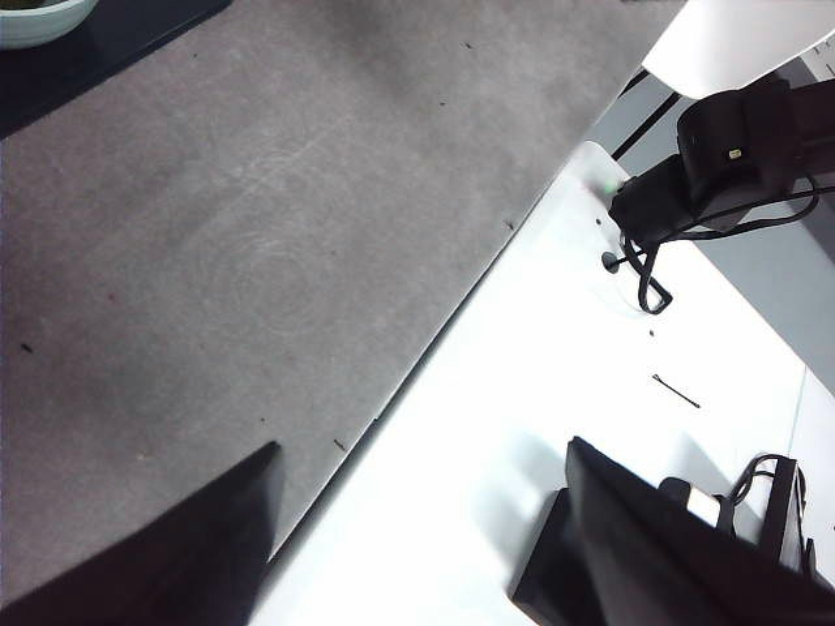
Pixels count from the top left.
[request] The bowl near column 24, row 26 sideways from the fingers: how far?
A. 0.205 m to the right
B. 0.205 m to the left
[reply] B.
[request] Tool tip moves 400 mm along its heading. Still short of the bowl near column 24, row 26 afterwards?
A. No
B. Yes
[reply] A.
